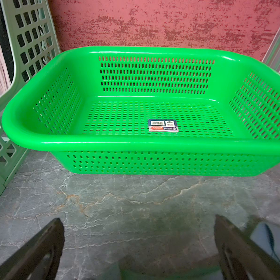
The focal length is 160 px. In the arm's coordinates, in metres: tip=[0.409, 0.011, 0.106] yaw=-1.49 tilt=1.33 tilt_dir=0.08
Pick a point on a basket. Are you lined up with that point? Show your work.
Basket: pixel (157, 145)
Spot straight below the gripper: (136, 268)
Offset right in the image ~ 0.018 m
Offset up in the image ~ 0.065 m
Image right, in the arm's axes = (cos(yaw), sin(yaw)) = (cos(-1.49), sin(-1.49)) = (0.081, -0.997)
Image up, in the arm's axes = (-sin(yaw), cos(yaw)) = (0.997, 0.081)
Move = offset right * image right + offset up * image up = 0.018 * (0.081, -0.997) + 0.065 * (0.997, 0.081) = (0.066, -0.013) m
Goal = tip + move = (0.409, 0.011) + (0.066, -0.013) = (0.475, -0.002) m
Length of the move = sqrt(0.066**2 + (-0.013)**2) = 0.067 m
Lined up (within 0.02 m)? 0.067 >= 0.02, so no
